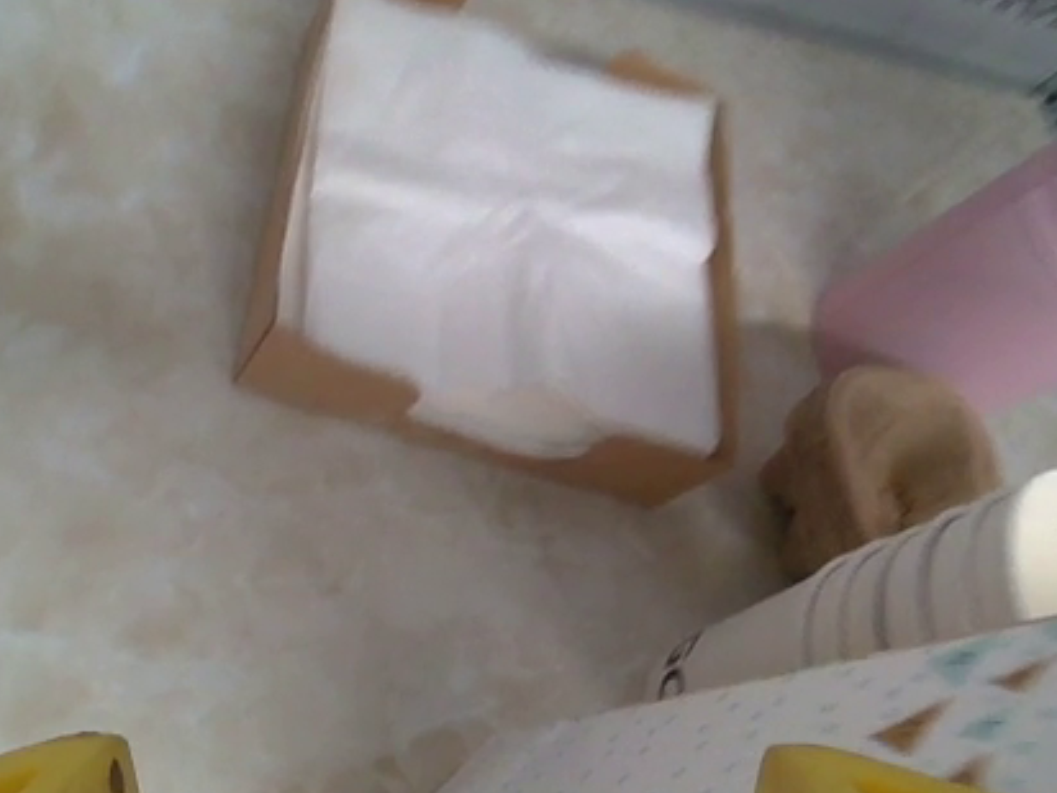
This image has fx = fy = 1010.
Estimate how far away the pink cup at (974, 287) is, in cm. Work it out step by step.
True size ≈ 9.9 cm
Opposite edges: (933, 222), (1041, 391)
Size in the image = √((1041 − 933)² + (391 − 222)²) = 201 px
Depth = focal length × true size / size in the image = 1010 × 9.9 / 201 = 49.7 cm
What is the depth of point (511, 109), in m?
0.47
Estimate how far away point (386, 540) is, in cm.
41.0
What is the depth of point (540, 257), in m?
0.43
